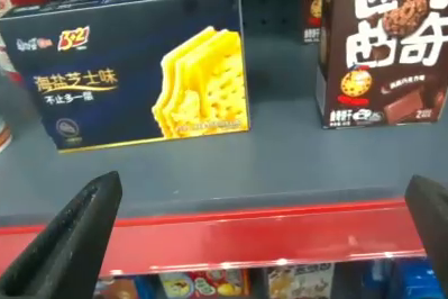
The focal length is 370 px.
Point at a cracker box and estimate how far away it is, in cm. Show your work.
Position in the image: (128, 63)
Edges: (24, 79), (241, 58)
Size in the image = √((241 - 24)² + (79 - 58)²) = 218 px
True size ≈ 15.6 cm
Depth = focal length × true size / size in the image = 370 × 15.6 / 218 = 26.5 cm
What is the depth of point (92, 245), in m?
0.103
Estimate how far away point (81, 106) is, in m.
0.274
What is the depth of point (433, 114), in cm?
28.7
